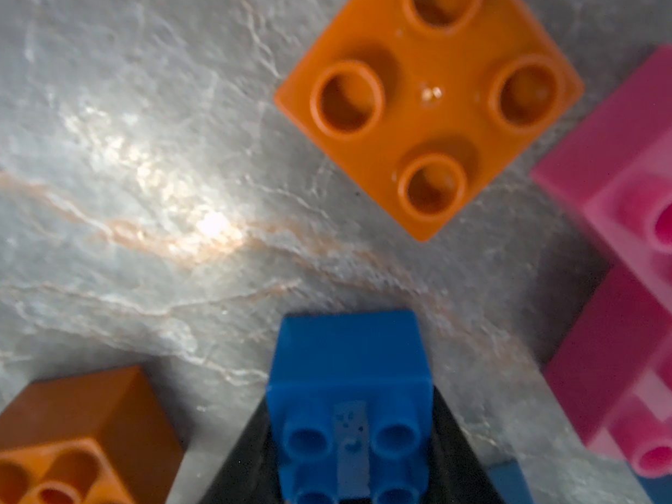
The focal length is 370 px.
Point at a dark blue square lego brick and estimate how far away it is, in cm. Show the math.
Location: (349, 381)
Edge pixels: (272, 420), (430, 411)
Size in the image = √((430 − 272)² + (420 − 411)²) = 158 px
Real size ≈ 3.2 cm
Distance from the camera = focal length × real size / size in the image = 370 × 3.2 / 158 = 7.5 cm
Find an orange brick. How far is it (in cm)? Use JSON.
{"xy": [69, 467], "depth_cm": 7.4}
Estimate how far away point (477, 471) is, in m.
0.068
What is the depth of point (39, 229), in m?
0.078
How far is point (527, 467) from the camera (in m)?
0.105
